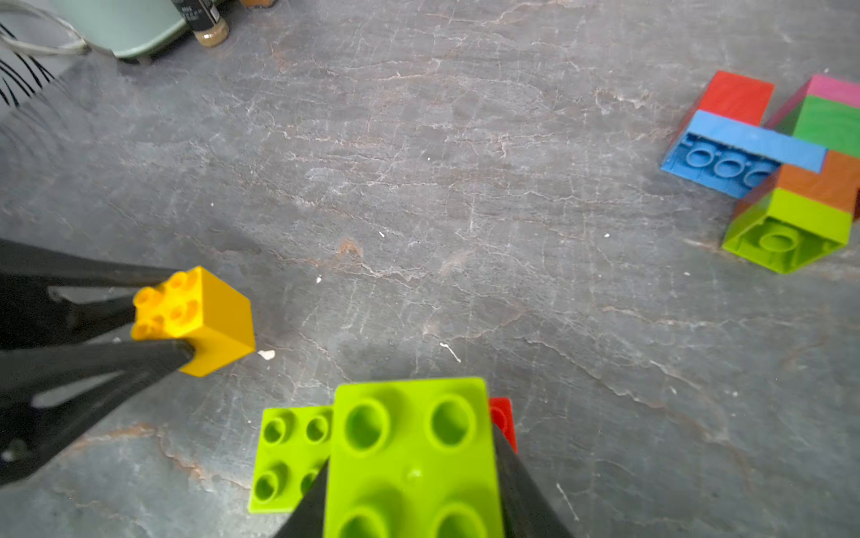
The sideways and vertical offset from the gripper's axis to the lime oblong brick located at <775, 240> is 19.3 centimeters to the right and 2.7 centimeters up.
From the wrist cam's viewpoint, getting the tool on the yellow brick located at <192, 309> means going up.
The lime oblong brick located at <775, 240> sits 21.6 centimeters from the gripper's fingertips.
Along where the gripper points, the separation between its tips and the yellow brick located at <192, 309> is 4.9 centimeters.
